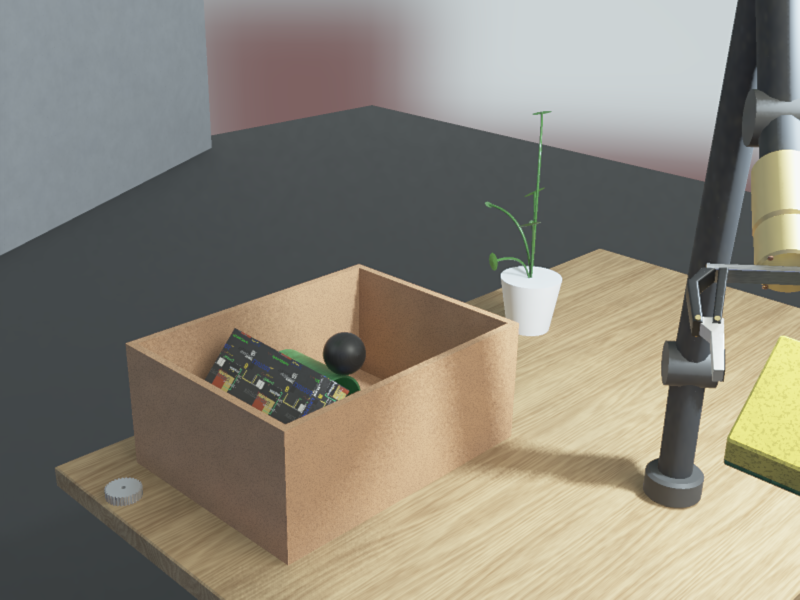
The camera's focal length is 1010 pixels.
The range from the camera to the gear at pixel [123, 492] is one hundred twenty-three centimetres.
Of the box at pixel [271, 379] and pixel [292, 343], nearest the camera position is the box at pixel [271, 379].
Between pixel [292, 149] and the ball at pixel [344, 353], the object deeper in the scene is pixel [292, 149].
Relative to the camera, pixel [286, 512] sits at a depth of one hundred ten centimetres.
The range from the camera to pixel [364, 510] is one hundred twenty centimetres.
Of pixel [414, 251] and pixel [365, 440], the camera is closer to pixel [365, 440].
